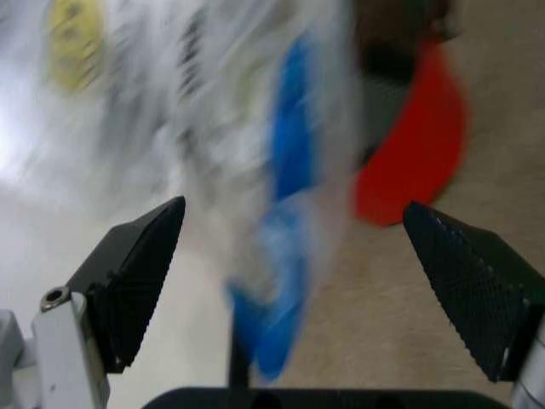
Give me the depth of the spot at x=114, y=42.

~15.3 in

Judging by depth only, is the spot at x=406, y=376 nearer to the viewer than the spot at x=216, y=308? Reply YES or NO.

YES

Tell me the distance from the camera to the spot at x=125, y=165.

~14.3 in

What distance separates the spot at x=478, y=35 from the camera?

~13.0 in

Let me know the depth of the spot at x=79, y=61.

~14.1 in

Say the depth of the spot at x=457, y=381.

~11.2 in

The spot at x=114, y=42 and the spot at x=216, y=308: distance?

~13.7 in

